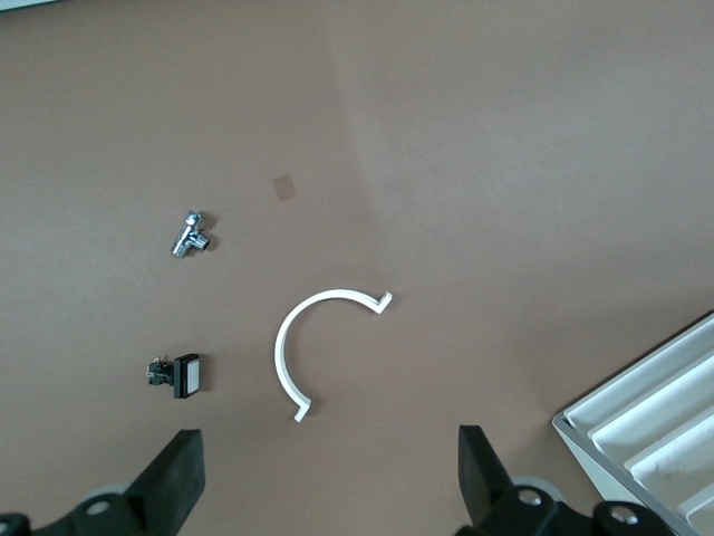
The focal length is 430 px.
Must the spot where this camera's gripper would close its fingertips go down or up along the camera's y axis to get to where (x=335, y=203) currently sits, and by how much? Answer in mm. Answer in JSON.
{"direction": "up", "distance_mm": 150}

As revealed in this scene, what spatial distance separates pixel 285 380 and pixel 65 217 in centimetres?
35.1

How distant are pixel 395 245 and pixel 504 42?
0.29 m

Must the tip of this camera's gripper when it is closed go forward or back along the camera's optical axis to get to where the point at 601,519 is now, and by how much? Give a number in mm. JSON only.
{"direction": "back", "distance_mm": 70}

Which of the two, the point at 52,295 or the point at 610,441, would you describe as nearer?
the point at 610,441

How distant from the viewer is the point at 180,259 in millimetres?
553

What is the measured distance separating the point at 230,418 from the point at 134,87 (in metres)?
0.44

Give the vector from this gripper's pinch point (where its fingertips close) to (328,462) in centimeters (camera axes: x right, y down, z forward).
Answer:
(-3.2, 18.7, 40.1)

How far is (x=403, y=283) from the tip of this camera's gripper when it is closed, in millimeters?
400

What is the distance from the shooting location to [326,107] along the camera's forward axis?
0.55 metres

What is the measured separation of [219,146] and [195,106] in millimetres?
59

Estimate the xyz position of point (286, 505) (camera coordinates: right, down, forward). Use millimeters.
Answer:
(-98, 307, 568)

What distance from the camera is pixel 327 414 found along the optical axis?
1.846 ft

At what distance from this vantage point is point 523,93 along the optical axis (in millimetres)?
546

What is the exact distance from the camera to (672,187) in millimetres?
552

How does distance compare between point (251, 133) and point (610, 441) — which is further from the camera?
point (251, 133)

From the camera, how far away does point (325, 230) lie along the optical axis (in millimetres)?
552

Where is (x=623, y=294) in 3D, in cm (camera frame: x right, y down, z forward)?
(34.1, 2.8, 55.8)

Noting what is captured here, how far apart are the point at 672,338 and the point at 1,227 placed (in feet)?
2.89

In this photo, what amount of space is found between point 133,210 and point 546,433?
23.99 inches

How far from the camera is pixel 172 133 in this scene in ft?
1.79

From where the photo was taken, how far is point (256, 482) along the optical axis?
56.6cm

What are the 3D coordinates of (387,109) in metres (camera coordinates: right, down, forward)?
(0.034, -0.206, 0.546)

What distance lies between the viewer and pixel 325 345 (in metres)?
0.56
